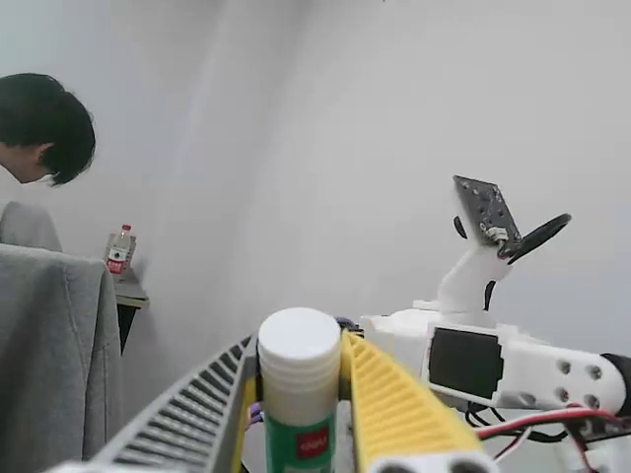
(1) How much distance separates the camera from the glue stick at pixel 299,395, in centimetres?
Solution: 11.6
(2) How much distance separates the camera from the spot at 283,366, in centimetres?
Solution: 11.3
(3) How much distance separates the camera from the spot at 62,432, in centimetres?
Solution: 56.6
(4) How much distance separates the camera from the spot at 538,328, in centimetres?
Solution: 79.8
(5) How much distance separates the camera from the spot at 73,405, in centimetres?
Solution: 57.9
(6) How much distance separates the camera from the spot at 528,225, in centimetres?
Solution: 86.9
